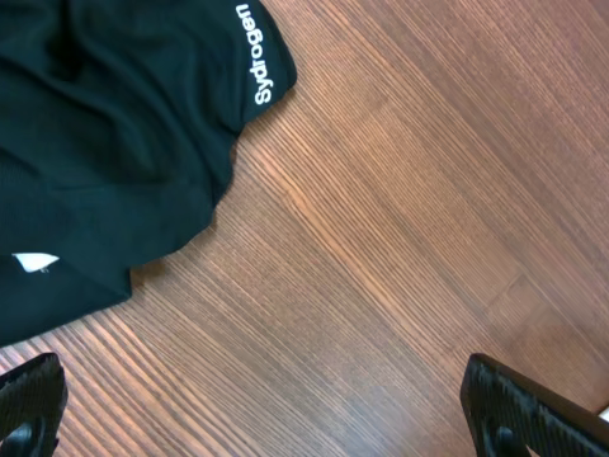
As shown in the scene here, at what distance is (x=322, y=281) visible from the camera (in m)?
0.27

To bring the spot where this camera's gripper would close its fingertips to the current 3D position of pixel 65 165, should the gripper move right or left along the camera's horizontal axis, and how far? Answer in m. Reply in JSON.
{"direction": "left", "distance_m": 0.095}

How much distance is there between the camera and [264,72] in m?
0.22

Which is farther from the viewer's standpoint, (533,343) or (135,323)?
(533,343)

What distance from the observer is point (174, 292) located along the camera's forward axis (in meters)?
0.24

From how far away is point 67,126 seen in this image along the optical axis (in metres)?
0.18

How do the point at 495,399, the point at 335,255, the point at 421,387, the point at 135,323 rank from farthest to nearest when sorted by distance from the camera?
the point at 421,387
the point at 335,255
the point at 135,323
the point at 495,399

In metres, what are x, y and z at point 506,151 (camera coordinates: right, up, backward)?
(0.145, 0.055, -0.310)

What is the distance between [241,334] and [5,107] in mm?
175

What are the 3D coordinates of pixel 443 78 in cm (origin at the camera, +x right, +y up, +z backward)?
(9.5, 10.4, -29.3)

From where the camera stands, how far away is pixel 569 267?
329mm

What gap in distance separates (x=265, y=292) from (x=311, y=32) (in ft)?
0.55

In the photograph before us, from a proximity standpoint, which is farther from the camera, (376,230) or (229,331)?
(376,230)

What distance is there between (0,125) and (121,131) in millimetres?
51

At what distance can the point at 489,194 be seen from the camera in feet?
1.00

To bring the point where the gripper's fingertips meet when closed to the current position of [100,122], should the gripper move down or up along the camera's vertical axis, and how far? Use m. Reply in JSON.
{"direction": "up", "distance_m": 0.085}

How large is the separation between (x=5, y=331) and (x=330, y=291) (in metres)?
0.19

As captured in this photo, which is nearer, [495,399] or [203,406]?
[495,399]

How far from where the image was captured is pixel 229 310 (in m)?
0.25

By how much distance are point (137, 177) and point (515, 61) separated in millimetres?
277

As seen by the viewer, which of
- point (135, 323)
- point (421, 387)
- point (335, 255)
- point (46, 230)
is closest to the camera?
point (46, 230)

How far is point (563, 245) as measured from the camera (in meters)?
0.33

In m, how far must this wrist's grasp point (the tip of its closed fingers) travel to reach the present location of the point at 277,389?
0.18

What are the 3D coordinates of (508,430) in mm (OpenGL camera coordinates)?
(39, -40, -83)

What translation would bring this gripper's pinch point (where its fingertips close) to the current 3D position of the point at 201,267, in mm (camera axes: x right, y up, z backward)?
(-54, 10, -153)

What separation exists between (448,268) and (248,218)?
146 mm

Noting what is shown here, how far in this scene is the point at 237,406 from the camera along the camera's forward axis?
25.7 centimetres
